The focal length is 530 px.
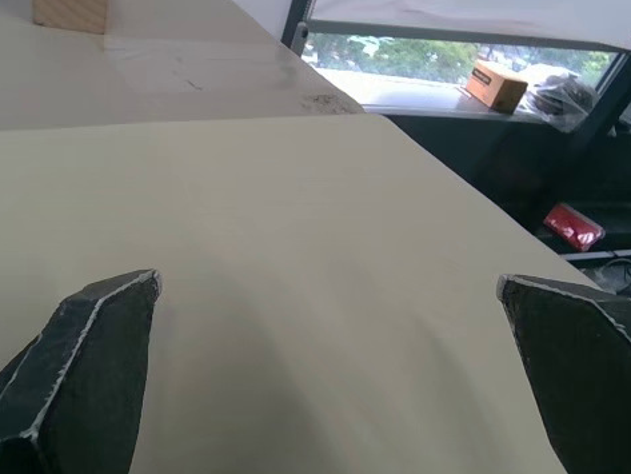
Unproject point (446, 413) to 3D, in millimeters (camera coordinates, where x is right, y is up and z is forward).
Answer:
(32, -43, 130)

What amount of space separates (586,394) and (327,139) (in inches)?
7.11

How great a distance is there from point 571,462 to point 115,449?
0.068 metres

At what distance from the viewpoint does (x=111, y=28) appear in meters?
0.270

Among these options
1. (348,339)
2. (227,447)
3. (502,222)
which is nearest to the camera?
(227,447)

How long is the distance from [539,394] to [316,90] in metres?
0.225

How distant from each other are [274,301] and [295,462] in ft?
0.153

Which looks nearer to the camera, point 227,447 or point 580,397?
point 580,397

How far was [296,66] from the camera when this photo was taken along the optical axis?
306 millimetres

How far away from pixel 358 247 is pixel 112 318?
110 millimetres

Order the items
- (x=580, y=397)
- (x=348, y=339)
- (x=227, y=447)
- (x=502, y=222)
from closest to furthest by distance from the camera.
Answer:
(x=580, y=397) → (x=227, y=447) → (x=348, y=339) → (x=502, y=222)

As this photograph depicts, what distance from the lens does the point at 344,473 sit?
0.358ft

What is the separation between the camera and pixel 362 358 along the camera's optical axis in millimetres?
137

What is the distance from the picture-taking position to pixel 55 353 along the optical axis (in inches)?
2.54

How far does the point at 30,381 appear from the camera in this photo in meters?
0.061

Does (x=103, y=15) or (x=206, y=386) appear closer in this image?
(x=206, y=386)

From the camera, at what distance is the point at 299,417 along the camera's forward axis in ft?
0.383

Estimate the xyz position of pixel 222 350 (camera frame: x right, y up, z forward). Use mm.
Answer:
(-22, -27, 123)

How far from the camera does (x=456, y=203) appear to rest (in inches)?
8.99

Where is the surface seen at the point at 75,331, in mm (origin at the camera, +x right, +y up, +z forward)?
(-32, -13, 68)

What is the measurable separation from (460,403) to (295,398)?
0.141 ft

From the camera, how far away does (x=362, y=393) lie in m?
0.128
